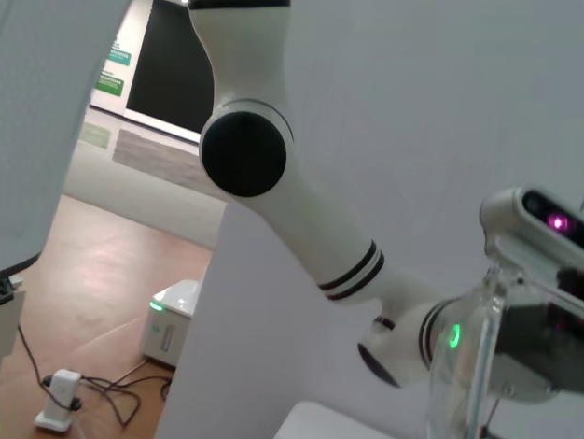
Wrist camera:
what is distance of the surface at (171, 340) to the camera
In feet, please. 6.8 ft
I want to know how far the surface at (171, 340) is from the surface at (140, 72). In feet, please. 9.8 ft
Tell me how far into the scene the surface at (140, 72) sits, measured from the camera. In feet, please. 14.8 ft
What's the distance from my viewpoint to the surface at (408, 100)? In feet, please. 2.2 ft
Determine whether the surface at (196, 271) is located at a distance greater than 20 ft from the camera. Nope
